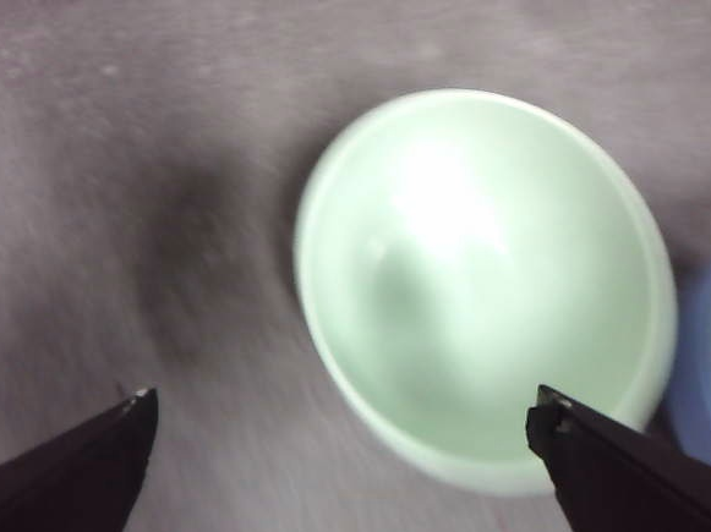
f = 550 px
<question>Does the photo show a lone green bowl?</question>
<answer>Yep</answer>
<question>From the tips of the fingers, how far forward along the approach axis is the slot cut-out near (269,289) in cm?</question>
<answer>Not found</answer>
